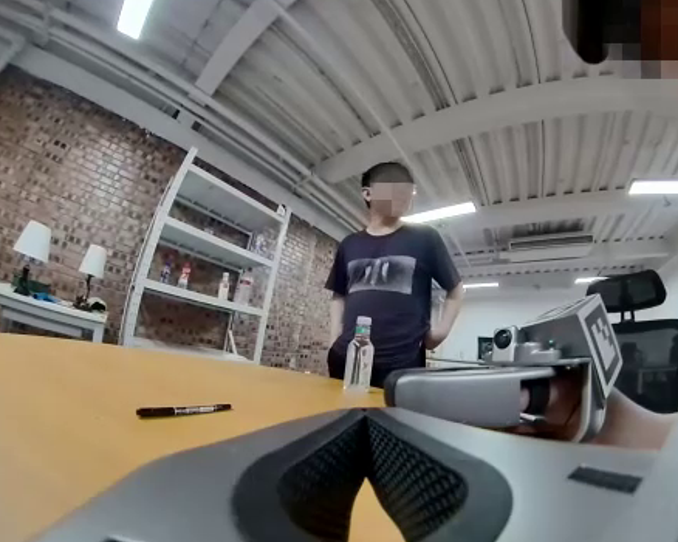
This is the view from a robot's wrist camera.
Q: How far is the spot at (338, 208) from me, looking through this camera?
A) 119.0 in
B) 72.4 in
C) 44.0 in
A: A
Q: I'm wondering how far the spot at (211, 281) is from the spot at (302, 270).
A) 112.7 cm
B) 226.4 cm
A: A
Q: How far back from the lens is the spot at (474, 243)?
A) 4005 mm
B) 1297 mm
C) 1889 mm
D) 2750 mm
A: A
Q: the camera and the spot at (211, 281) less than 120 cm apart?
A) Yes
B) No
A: B
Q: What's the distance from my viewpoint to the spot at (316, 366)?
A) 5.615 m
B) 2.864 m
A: B
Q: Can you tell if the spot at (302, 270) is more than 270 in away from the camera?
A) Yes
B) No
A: B
